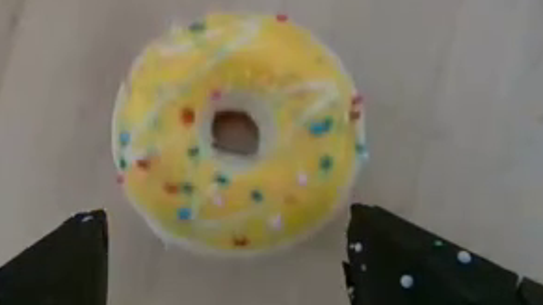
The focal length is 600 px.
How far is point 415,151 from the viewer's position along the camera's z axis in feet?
0.43

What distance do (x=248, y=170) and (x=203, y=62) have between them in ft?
0.07

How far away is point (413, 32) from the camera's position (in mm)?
133

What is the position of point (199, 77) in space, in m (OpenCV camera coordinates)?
(-0.013, -0.013, 0.106)

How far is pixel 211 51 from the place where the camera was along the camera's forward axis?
0.351 ft

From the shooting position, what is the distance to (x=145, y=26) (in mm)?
133

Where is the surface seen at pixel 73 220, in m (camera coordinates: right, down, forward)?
(-0.033, 0.011, 0.097)

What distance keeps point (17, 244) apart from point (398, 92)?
0.292 feet

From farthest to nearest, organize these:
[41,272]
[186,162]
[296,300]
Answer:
[296,300] → [186,162] → [41,272]

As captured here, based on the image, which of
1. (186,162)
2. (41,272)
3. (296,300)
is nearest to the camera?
(41,272)

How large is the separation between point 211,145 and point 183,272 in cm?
3.3

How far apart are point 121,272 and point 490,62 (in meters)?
0.09

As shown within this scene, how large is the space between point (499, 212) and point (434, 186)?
13 millimetres

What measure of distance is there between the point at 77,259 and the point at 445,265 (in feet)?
0.16

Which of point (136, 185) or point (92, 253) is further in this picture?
point (136, 185)

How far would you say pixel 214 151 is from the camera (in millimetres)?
110

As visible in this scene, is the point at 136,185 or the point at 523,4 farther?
the point at 523,4

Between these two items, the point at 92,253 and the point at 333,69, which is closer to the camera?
the point at 92,253

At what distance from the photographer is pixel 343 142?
11.0 centimetres

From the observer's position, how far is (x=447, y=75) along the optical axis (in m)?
0.13

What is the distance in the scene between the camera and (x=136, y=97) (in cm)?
10.9

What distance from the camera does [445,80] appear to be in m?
0.13

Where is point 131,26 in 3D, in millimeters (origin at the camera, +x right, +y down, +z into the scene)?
(-32, -29, 133)
